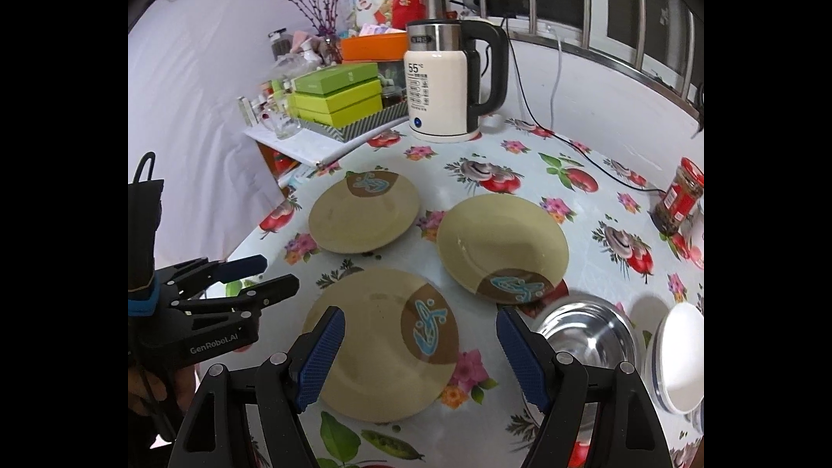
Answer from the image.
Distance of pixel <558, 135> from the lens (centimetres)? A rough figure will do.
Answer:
~44 cm
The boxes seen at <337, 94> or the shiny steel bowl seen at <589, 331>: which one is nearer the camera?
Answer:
The shiny steel bowl
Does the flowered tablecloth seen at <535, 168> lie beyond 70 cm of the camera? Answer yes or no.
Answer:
No
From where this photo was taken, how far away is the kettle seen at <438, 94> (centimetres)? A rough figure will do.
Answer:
~36 cm
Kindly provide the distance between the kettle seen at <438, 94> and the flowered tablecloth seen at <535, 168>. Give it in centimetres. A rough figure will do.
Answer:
~21 cm
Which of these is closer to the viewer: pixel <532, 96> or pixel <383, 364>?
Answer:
Pixel <383, 364>
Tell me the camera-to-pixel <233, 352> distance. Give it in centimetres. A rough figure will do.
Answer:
~20 cm
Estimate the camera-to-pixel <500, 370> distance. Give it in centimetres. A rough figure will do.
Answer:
~18 cm
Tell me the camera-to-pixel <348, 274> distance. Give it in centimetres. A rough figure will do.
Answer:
~26 cm
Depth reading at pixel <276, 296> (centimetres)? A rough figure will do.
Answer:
~15 cm
